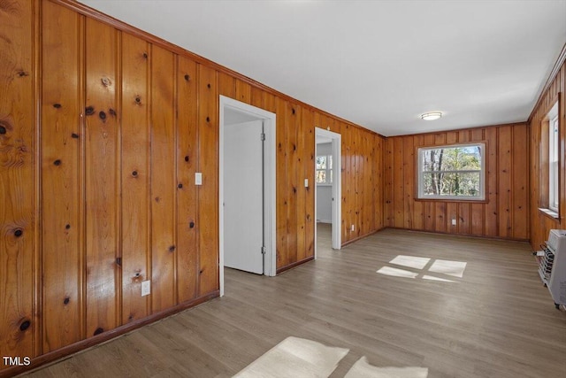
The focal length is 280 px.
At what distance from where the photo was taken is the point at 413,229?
6746mm

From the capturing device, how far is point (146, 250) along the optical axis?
231 cm

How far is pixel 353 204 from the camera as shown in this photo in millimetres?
5594

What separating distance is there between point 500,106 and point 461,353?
4.01m

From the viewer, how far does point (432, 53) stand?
8.48ft

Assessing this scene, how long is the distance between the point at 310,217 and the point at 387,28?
2.77 m

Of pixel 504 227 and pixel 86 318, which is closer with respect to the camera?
pixel 86 318

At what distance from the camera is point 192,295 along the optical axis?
266 cm

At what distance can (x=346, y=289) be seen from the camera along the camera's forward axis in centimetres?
314

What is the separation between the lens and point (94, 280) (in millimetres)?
2010

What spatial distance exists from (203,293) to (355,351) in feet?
5.00

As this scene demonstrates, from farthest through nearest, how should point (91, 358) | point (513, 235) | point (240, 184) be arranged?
1. point (513, 235)
2. point (240, 184)
3. point (91, 358)

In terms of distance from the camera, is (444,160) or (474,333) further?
(444,160)

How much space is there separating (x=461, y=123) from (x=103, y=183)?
6.08 meters

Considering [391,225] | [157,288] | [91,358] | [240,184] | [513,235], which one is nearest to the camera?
[91,358]

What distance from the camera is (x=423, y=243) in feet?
18.0

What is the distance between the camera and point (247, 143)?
369 centimetres

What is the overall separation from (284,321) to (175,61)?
8.18 feet

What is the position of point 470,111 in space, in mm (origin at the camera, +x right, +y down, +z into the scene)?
(3069, -1277, 4578)

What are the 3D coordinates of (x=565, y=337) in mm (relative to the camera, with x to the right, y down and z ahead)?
(2144, 1127, 2117)

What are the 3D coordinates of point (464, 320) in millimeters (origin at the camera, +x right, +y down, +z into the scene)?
(1571, 1132, 2412)

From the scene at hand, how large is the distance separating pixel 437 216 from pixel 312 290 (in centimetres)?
465

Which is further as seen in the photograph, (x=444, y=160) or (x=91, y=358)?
(x=444, y=160)
